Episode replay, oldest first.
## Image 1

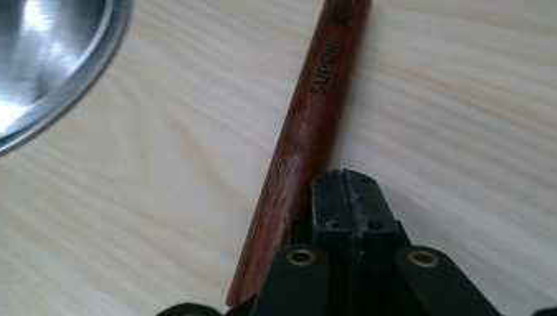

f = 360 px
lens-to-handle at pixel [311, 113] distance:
4 inches
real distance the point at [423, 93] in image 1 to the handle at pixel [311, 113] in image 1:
2 inches
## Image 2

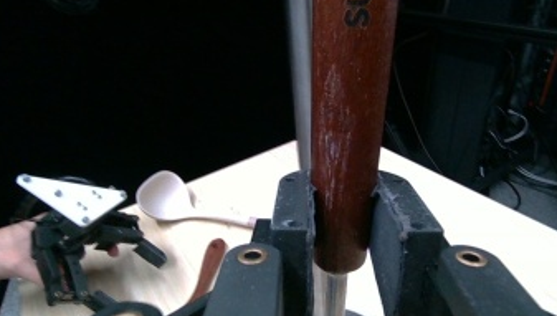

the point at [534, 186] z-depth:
62 inches
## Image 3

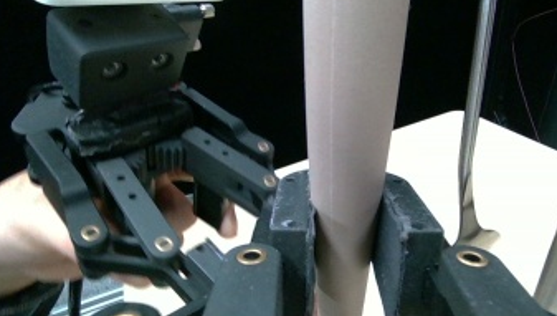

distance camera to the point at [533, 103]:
50 inches
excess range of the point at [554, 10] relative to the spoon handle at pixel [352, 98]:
39 inches
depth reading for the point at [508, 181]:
18 inches
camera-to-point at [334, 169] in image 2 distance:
3 inches
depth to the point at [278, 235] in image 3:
3 inches
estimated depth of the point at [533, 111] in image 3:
50 inches
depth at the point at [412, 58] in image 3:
48 inches
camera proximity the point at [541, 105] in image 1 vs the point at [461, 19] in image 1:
the point at [541, 105] in image 1
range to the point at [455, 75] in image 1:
5 inches
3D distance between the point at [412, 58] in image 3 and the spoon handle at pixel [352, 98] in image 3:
51 inches
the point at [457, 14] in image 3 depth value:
47 inches
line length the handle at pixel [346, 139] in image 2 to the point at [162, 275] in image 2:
17 inches
